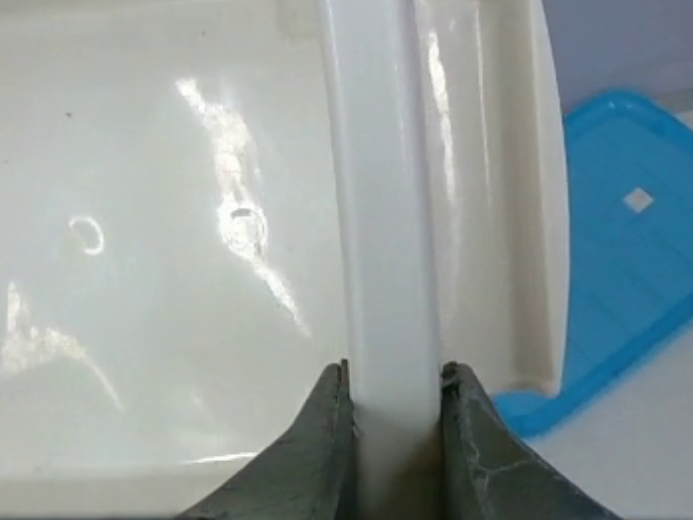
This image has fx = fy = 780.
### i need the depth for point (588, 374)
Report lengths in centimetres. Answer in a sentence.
The depth is 62.3 centimetres.

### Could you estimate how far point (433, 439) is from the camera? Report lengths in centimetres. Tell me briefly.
Estimated at 11.0 centimetres.

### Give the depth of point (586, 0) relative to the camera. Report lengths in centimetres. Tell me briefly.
Looks like 67.9 centimetres.

